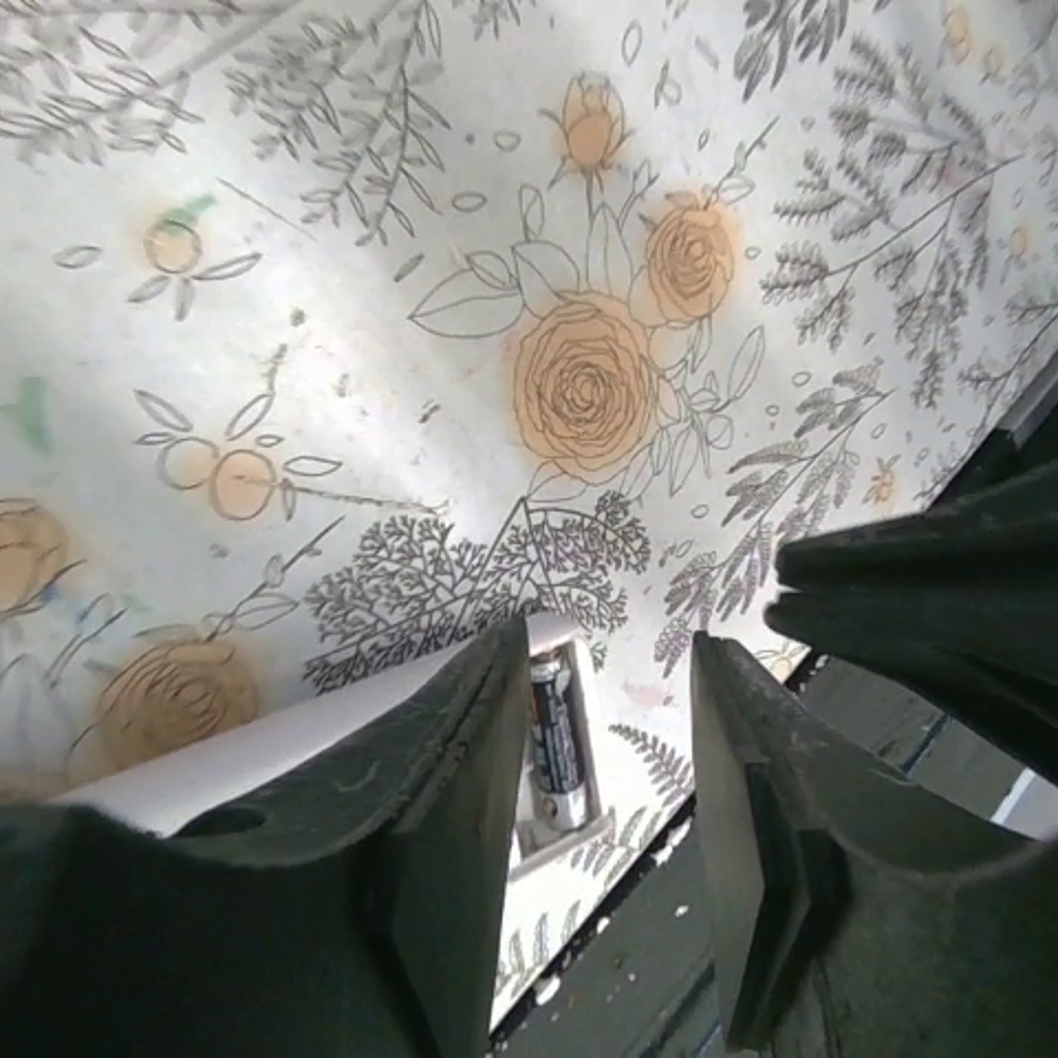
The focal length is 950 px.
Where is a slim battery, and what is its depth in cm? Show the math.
Position in the image: (560, 783)
Opposite edges: (548, 654), (563, 829)
Span in the image = √((563 − 548)² + (829 − 654)²) = 176 px
Real span ≈ 4.1 cm
Distance = focal length × real span / span in the image = 950 × 4.1 / 176 = 22.1 cm
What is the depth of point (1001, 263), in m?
0.30
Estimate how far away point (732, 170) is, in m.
0.23
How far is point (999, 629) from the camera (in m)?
0.15
